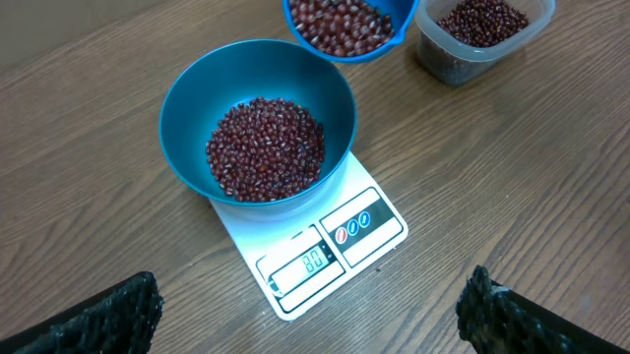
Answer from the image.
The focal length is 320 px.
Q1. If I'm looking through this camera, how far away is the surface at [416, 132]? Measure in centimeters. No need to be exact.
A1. ~39 centimeters.

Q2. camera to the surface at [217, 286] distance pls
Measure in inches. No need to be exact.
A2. ~12 inches.

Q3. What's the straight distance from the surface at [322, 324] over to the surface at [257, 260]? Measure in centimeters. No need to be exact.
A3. ~9 centimeters.

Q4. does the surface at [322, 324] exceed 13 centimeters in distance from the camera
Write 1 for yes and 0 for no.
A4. 1

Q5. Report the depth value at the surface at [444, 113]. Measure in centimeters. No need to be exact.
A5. ~40 centimeters.

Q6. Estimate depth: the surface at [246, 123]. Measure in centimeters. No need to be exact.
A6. ~32 centimeters.

